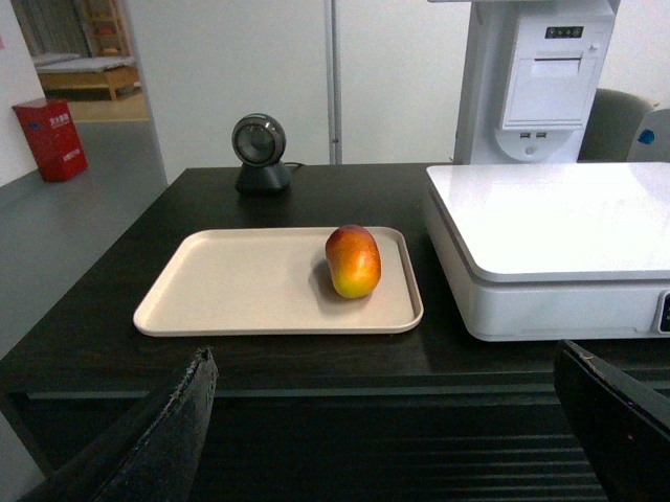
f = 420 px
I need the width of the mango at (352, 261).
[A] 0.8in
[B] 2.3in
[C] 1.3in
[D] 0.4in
[B] 2.3in
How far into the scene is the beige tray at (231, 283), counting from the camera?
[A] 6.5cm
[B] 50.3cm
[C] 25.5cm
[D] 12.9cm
[B] 50.3cm
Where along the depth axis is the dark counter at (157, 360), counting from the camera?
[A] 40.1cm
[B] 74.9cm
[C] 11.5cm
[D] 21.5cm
[A] 40.1cm
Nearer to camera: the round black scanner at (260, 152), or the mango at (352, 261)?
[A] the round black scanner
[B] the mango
[B] the mango
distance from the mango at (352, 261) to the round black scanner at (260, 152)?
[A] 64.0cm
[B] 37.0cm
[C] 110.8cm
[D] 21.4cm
[B] 37.0cm
